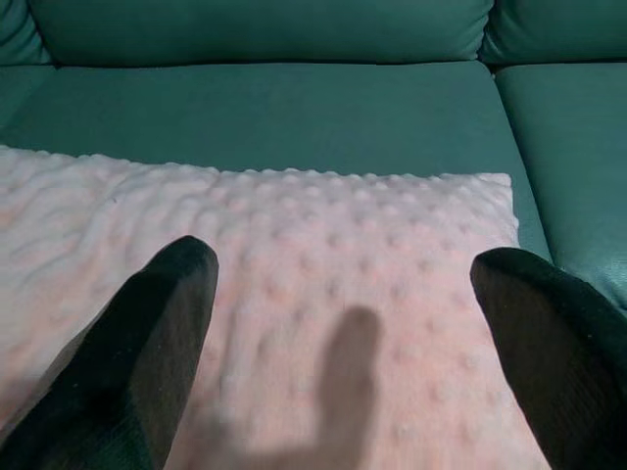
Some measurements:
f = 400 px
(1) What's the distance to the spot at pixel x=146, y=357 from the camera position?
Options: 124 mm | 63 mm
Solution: 63 mm
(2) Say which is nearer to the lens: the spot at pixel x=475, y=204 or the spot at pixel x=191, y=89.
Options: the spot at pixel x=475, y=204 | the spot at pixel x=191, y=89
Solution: the spot at pixel x=475, y=204
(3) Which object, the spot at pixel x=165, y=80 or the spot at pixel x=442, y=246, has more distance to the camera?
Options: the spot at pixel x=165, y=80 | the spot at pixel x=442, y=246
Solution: the spot at pixel x=165, y=80
